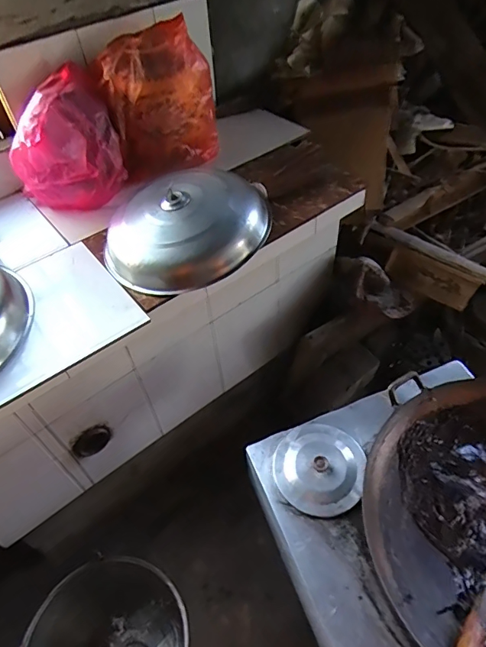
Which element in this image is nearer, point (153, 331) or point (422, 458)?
point (422, 458)

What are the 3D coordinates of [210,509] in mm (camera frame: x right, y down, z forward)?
(-96, 548, 1308)

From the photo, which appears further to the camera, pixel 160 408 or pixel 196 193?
pixel 160 408

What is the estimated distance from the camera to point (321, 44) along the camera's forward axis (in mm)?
1393

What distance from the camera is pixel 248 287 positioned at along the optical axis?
1015 mm

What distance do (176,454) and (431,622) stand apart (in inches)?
36.76

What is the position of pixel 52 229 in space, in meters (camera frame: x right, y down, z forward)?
(-0.503, -0.248, 1.167)

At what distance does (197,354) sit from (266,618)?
67.9 cm

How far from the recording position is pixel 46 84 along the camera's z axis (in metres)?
0.962

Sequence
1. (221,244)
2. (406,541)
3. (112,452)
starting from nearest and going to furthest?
1. (406,541)
2. (221,244)
3. (112,452)

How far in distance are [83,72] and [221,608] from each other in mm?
1316

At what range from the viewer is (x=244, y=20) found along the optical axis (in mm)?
1266

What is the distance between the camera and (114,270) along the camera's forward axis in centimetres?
87.5

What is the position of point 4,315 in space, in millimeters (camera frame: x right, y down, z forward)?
(-421, -14, 783)

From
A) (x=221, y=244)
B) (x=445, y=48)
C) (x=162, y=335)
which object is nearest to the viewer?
(x=221, y=244)

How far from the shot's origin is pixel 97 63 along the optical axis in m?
0.948

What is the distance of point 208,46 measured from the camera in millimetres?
1232

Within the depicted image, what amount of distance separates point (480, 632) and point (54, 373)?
2.207 ft

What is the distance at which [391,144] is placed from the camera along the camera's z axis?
128.0 centimetres

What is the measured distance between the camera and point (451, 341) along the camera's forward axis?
137.4cm

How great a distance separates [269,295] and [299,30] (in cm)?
87.3

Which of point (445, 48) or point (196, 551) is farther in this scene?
point (445, 48)

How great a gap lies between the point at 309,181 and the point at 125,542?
3.843 feet
